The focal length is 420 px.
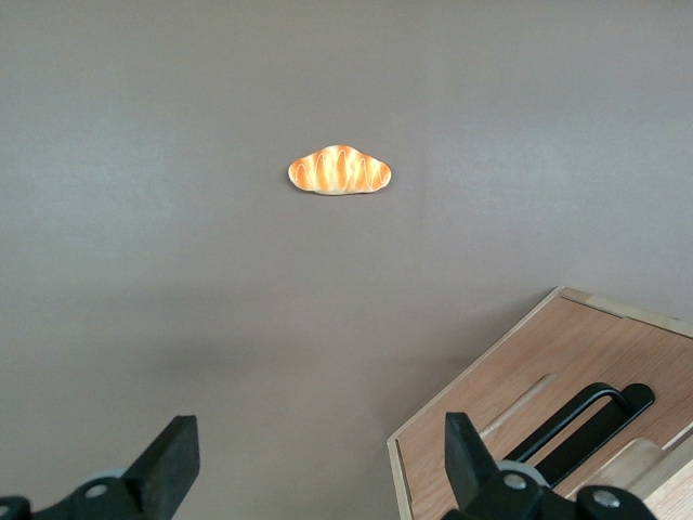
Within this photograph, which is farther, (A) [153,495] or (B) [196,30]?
(B) [196,30]

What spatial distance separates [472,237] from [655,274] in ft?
0.899

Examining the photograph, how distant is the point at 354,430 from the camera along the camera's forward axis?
630 millimetres

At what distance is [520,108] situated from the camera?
58.0cm

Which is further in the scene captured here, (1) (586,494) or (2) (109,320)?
(2) (109,320)

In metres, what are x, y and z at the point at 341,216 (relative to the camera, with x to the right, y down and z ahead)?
(-0.011, -0.069, 0.588)

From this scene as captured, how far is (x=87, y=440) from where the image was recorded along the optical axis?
0.615m

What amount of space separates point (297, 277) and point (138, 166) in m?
0.264

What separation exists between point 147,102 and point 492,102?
1.541 ft

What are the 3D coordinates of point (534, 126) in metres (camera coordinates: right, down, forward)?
(0.258, -0.195, 0.583)

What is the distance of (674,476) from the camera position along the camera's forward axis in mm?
299

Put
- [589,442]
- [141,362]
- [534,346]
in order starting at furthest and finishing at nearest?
[141,362] → [534,346] → [589,442]

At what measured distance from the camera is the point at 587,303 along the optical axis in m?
0.517

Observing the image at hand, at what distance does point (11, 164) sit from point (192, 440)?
608 millimetres

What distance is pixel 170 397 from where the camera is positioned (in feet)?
2.004

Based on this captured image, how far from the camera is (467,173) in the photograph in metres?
0.587

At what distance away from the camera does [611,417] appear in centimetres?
36.3
